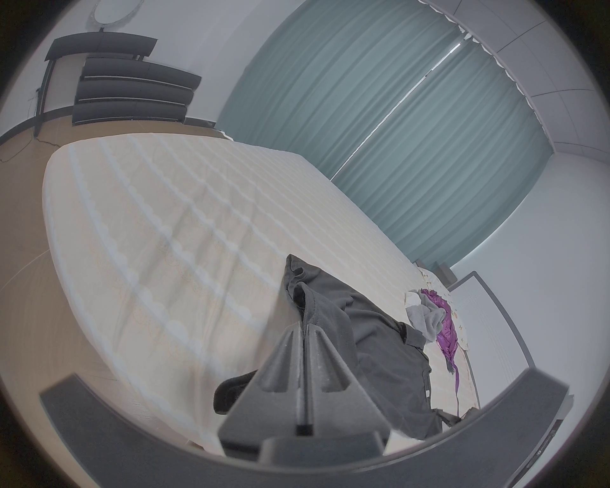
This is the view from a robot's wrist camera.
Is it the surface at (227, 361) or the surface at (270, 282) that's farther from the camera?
The surface at (270, 282), by depth.
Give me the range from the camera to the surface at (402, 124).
It's roughly 116.1 cm from the lens.
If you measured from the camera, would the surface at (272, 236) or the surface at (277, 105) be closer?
The surface at (272, 236) is closer.
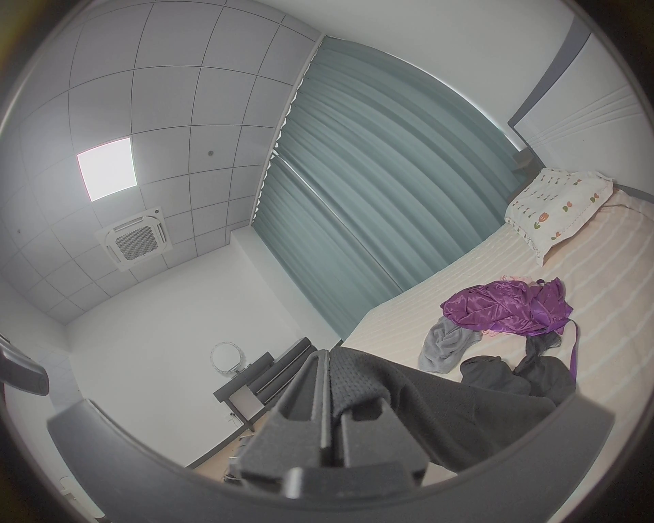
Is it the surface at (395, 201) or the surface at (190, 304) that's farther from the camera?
The surface at (190, 304), by depth.
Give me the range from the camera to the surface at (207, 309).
It's roughly 259.7 cm from the lens.
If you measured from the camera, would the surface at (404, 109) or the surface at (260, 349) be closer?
The surface at (404, 109) is closer.
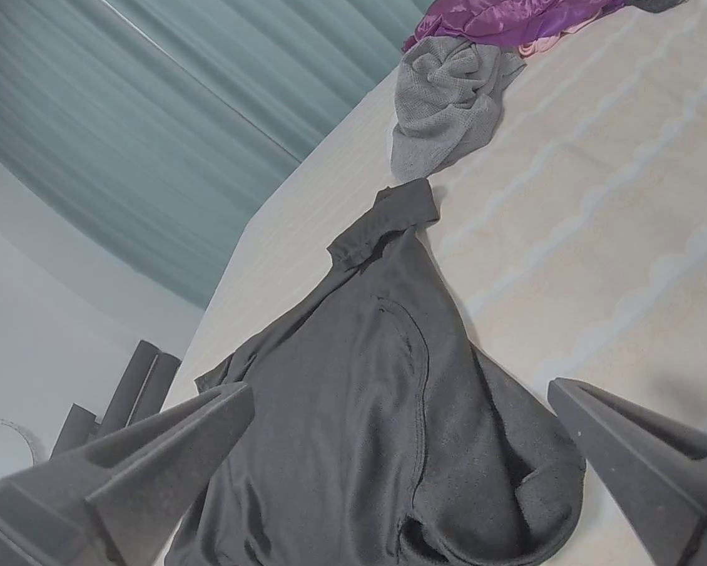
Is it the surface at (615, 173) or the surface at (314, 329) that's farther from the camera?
The surface at (314, 329), by depth.
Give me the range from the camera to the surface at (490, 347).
It's roughly 20.4 cm from the lens.
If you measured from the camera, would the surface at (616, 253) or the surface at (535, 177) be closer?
The surface at (616, 253) is closer.
